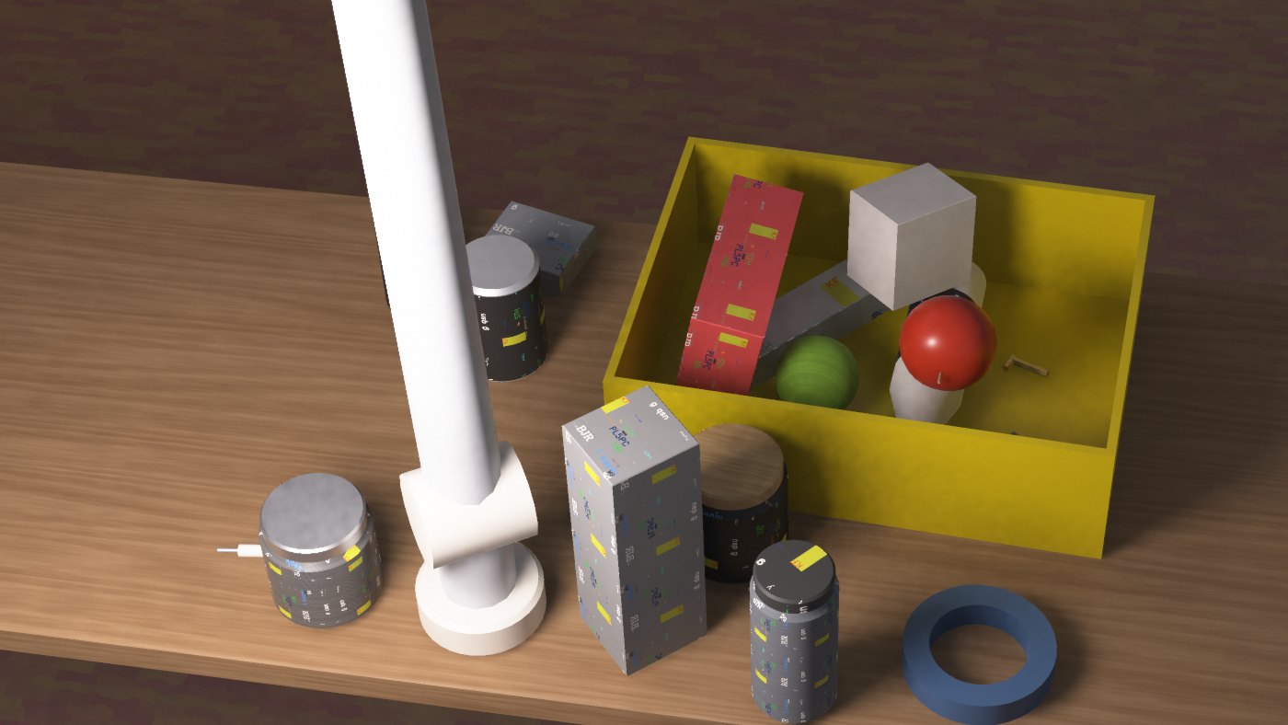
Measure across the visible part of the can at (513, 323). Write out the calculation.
Actual size ≈ 12.4 cm
Edges: (499, 235), (522, 377)
Size in the image = √((522 - 499)² + (377 - 235)²) = 144 px
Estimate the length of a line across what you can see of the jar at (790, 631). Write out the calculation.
Actual size ≈ 6.2 cm
Edges: (751, 631), (837, 631)
Size in the image = 837 - 751 = 86 px
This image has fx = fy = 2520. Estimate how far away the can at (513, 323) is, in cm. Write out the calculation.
Depth = focal length × actual size / size in the image = 2520 × 12.4 / 144 = 217.0 cm
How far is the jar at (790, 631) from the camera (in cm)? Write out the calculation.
Depth = focal length × actual size / size in the image = 2520 × 6.2 / 86 = 181.7 cm
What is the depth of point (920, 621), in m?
1.921
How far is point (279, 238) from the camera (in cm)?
228.9
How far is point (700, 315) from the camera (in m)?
2.003
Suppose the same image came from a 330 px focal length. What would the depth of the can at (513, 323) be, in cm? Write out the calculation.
Depth = focal length × actual size / size in the image = 330 × 12.4 / 144 = 28.4 cm
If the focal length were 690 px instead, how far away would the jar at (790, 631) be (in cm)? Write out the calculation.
Depth = focal length × actual size / size in the image = 690 × 6.2 / 86 = 49.7 cm
